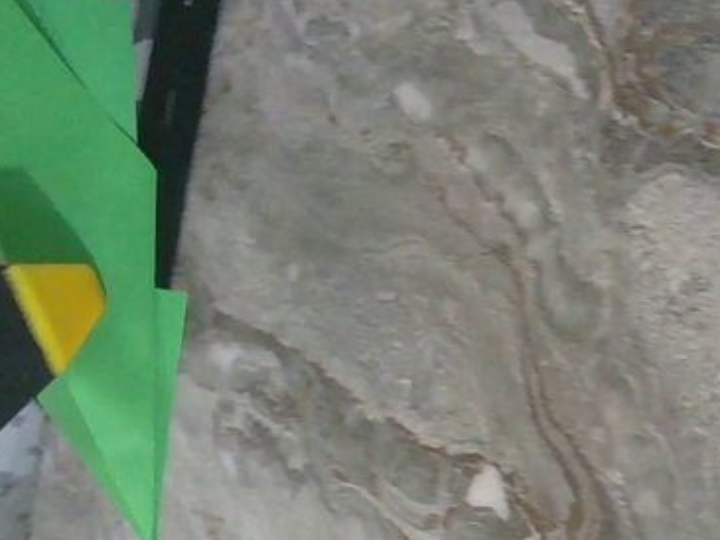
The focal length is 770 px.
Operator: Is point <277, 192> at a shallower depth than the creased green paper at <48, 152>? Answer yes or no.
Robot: no
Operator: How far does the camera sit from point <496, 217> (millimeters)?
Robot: ~302 millimeters
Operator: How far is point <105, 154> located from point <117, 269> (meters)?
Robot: ~0.038 meters
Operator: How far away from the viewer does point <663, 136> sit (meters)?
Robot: ~0.245 meters
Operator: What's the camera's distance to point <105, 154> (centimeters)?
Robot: ~27.2 centimeters
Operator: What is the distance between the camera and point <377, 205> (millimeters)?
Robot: ~366 millimeters
